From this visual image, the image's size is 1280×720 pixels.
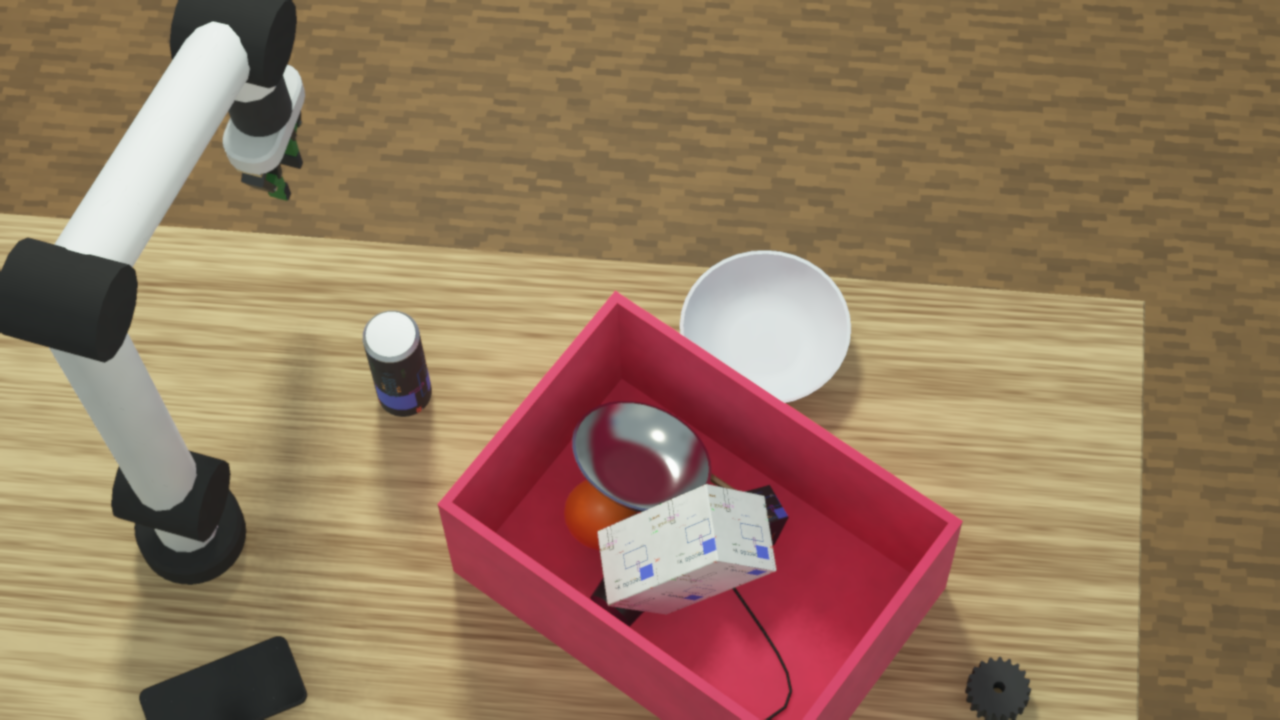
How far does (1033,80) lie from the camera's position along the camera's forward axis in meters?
3.594

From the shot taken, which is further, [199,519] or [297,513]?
[297,513]

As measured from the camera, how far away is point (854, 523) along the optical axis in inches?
95.99

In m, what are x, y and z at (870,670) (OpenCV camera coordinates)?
(0.205, 0.276, 2.330)

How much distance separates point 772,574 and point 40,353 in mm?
748

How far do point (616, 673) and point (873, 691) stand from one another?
23.9 cm

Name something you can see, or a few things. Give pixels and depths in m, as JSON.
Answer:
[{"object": "bowl", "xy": [770, 321], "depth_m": 2.558}, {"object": "box", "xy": [686, 550], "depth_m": 2.228}]

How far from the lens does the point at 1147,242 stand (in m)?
3.486

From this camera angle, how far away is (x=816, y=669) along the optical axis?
240.9cm

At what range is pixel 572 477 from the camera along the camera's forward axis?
8.181 feet

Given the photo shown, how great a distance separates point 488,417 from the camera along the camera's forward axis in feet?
8.283

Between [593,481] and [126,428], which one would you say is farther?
[593,481]

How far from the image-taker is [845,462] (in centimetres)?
233.3

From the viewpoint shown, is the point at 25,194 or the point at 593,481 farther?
the point at 25,194

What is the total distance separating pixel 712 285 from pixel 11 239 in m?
0.702

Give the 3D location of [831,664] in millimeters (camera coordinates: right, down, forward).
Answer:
(176, 280, 2410)

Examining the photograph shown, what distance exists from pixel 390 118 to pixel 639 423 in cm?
126.5

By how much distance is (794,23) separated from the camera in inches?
143.30
